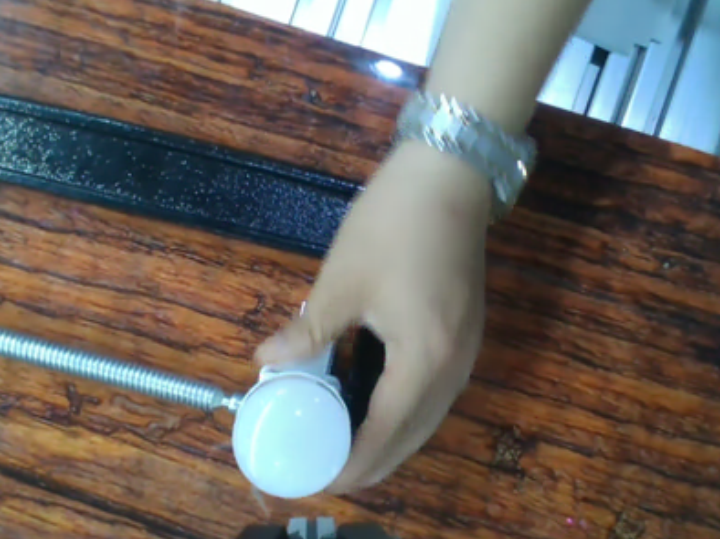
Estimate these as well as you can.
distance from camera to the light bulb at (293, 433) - 33.2 centimeters
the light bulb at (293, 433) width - 4.8 centimeters
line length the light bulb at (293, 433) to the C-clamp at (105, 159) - 18.7 centimeters
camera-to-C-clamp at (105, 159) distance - 42.6 centimeters
